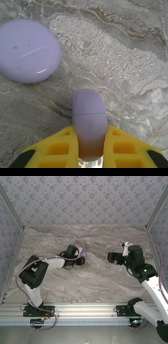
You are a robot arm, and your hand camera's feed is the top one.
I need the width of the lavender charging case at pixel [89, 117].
19mm.
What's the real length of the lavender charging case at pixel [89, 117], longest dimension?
44mm.
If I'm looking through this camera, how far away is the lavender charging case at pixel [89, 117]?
77mm.
